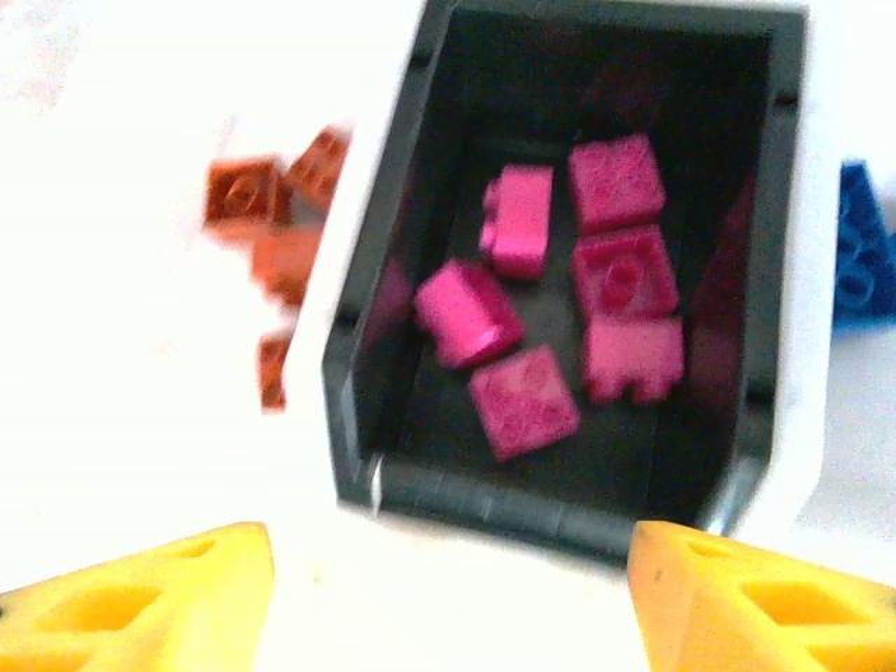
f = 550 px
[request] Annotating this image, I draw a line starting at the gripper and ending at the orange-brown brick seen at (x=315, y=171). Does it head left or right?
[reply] Left
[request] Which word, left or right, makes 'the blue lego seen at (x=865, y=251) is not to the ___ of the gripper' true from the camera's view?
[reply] Left
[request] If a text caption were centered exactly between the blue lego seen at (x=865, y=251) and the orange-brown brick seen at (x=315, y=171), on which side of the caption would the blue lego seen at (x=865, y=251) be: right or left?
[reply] Right
